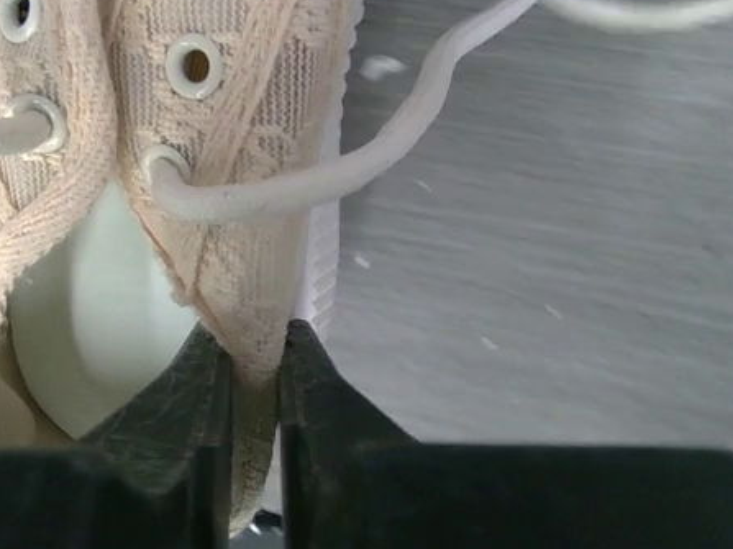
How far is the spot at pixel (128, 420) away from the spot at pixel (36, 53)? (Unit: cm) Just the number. 6.3
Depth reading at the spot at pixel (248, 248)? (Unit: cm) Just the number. 11.1
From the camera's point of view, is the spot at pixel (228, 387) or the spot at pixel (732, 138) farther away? spot at pixel (732, 138)
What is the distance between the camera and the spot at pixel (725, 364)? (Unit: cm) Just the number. 23.3
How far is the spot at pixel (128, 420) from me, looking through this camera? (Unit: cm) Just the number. 8.6
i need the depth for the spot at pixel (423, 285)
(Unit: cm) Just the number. 23.6
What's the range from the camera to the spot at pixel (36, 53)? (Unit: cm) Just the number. 10.7
